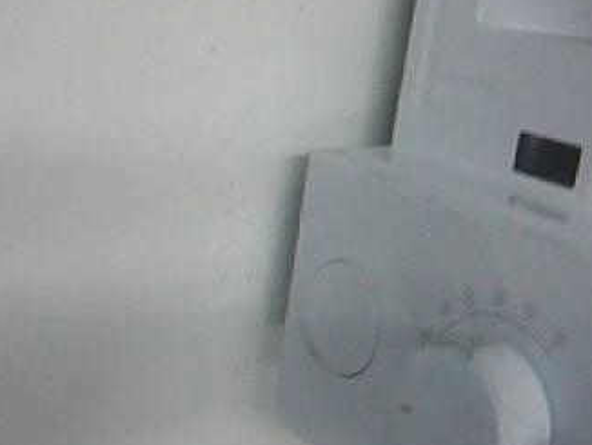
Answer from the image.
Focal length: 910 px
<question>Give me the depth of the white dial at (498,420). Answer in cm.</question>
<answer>21.0cm from the camera.</answer>
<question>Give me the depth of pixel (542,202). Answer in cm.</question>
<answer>24.1cm from the camera.</answer>
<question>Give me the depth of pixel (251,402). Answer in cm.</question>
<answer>32.9cm from the camera.</answer>
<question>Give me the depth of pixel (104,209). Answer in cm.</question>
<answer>26.9cm from the camera.</answer>
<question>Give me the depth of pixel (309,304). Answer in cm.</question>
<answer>29.0cm from the camera.</answer>
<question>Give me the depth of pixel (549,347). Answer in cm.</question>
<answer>21.6cm from the camera.</answer>
